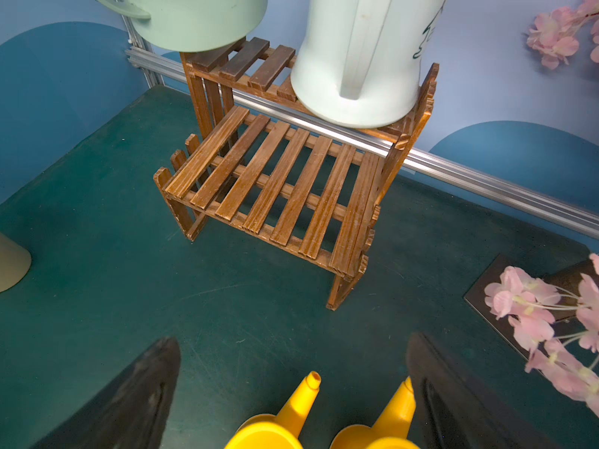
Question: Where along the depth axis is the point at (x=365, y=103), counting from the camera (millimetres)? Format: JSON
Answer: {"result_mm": 249}

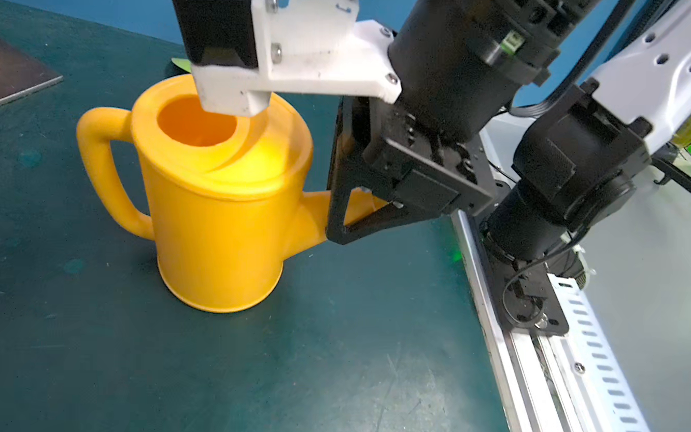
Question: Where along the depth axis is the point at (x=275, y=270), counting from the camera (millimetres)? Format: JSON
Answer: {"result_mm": 243}

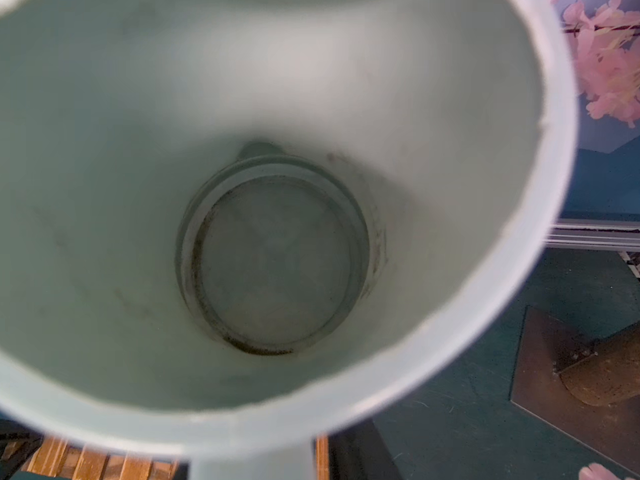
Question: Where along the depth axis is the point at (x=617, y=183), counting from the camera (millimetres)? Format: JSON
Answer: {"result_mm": 551}

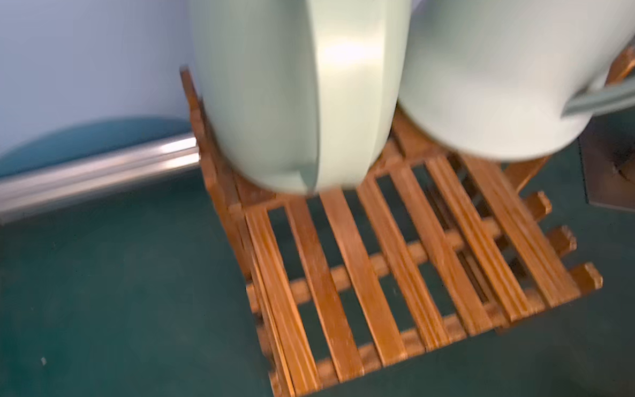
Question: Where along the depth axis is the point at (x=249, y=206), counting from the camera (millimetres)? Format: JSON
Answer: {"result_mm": 234}

